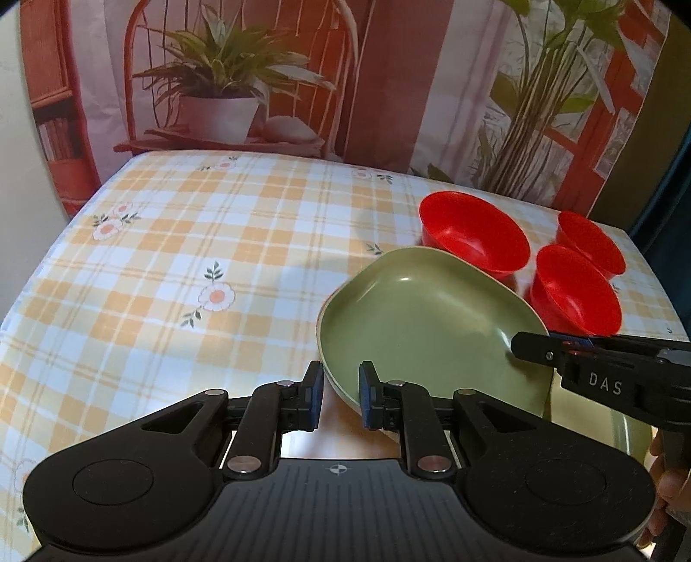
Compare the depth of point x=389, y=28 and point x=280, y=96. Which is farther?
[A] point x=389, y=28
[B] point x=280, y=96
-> B
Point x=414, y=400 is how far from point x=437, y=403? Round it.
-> 1 centimeter
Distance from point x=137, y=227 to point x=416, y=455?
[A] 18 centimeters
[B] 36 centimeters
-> B
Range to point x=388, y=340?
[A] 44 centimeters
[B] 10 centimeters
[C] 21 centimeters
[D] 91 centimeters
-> C
